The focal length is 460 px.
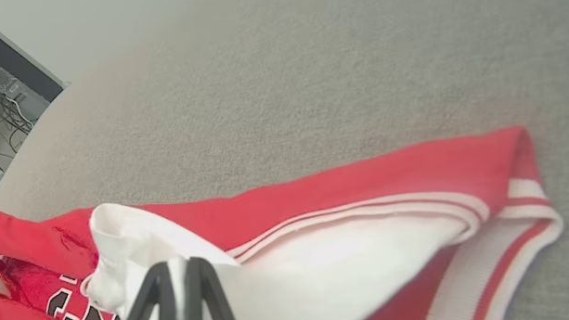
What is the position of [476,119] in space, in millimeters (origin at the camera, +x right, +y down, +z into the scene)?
(69, -14, 191)

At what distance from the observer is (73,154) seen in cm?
42.3

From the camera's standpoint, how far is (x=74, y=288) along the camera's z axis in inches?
11.03

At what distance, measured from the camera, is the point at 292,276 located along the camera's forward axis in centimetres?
14.9

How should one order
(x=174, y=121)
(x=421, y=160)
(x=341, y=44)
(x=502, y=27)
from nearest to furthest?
1. (x=421, y=160)
2. (x=502, y=27)
3. (x=341, y=44)
4. (x=174, y=121)

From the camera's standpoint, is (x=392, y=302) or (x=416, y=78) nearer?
(x=392, y=302)

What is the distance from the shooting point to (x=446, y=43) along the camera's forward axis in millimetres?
224

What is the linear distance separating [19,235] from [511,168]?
12.25 inches

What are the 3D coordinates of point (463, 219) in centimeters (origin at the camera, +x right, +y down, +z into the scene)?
(5.3, 1.9, 15.5)

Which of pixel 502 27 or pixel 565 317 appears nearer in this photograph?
pixel 565 317

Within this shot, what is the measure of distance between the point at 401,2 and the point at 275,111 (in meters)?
0.083

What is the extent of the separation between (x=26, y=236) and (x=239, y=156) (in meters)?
0.184

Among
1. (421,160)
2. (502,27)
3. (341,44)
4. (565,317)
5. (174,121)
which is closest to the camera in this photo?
(565,317)

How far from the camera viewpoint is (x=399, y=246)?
15.3 cm

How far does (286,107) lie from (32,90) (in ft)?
4.169

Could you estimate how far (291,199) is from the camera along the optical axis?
20.8 cm

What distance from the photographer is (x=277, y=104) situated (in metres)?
0.268

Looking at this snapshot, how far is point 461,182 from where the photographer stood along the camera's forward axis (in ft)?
0.529

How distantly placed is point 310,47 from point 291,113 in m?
0.051

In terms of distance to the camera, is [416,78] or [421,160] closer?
[421,160]

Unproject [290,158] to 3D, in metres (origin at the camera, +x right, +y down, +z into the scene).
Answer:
(0.003, -0.001, 0.233)

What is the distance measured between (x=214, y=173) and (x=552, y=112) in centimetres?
15.4

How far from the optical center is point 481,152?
169 mm
